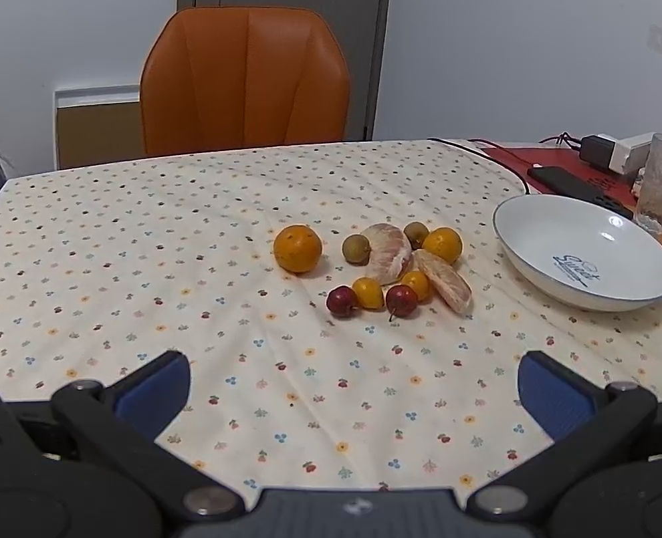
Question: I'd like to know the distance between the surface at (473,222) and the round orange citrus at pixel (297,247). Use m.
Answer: Estimated: 0.232 m.

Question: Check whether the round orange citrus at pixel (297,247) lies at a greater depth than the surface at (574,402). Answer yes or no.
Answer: Yes

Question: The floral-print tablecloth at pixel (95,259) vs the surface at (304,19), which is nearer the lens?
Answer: It looks like the floral-print tablecloth at pixel (95,259) is nearer.

